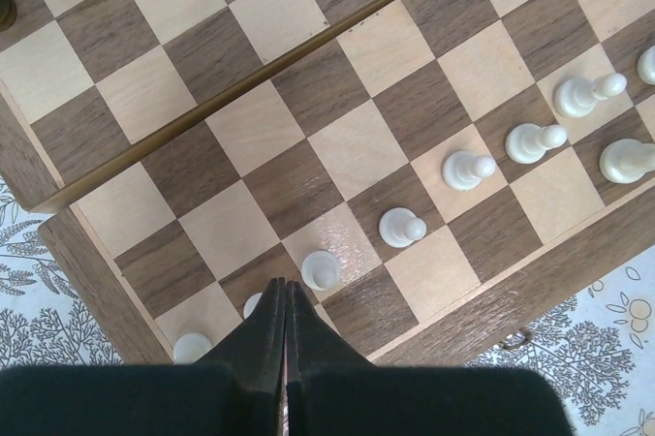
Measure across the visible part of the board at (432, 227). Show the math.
Real size ≈ 14.1 cm
Opposite edges: (320, 47), (501, 337)
Size in pixels = sqrt((501 - 320)^2 + (337 - 47)^2) = 342 px
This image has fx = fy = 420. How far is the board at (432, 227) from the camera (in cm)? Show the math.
Depth = focal length * real size / size in pixels = 420 * 14.1 / 342 = 17.3 cm
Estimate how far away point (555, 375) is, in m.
0.202
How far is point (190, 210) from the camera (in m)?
0.168
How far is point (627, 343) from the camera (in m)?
0.202
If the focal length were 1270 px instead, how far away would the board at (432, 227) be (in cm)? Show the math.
Depth = focal length * real size / size in pixels = 1270 * 14.1 / 342 = 52.4 cm
